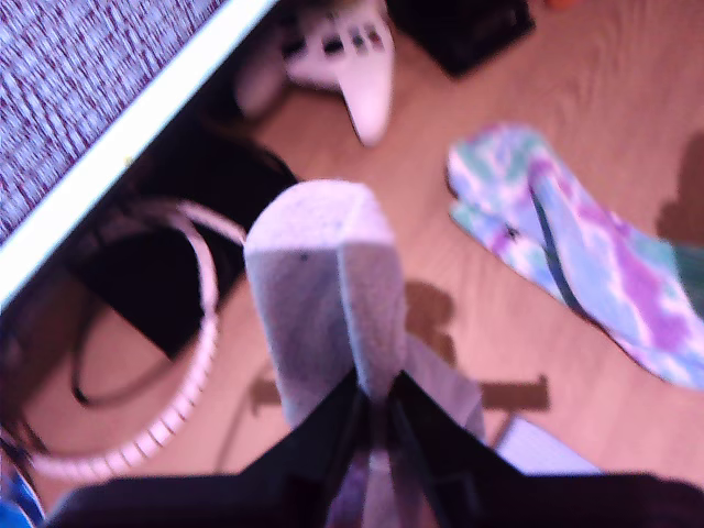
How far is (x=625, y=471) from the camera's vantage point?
298 millimetres

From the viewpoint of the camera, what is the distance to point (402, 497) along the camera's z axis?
0.102 metres

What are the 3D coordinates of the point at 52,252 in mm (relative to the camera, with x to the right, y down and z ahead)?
(-194, -11, 317)

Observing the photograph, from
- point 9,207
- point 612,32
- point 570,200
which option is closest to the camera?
point 9,207

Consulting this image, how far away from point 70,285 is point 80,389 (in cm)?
10.1

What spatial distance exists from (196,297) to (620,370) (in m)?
0.316

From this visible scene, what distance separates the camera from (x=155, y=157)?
34.4 cm

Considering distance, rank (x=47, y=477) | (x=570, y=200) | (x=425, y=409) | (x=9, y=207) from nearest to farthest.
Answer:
(x=425, y=409) → (x=9, y=207) → (x=570, y=200) → (x=47, y=477)

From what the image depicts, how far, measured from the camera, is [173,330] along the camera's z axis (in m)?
0.403

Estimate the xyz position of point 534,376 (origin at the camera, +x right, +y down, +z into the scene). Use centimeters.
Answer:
(11.6, 7.1, 33.2)

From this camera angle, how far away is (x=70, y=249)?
32.5 centimetres

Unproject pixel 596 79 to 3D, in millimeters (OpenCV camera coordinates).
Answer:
(197, -158, 415)

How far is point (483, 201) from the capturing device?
0.372 metres

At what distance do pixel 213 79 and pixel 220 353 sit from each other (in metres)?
0.205

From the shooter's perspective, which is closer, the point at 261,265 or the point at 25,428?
the point at 261,265

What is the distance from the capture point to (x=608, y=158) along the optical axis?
0.384 metres

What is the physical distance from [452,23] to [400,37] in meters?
0.061

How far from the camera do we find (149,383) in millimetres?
398

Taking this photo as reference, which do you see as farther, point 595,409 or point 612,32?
point 612,32

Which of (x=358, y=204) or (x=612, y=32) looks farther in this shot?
(x=612, y=32)

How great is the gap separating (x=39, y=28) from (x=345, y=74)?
0.757 ft

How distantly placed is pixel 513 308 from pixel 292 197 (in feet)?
0.884

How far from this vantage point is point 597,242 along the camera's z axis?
32.3cm
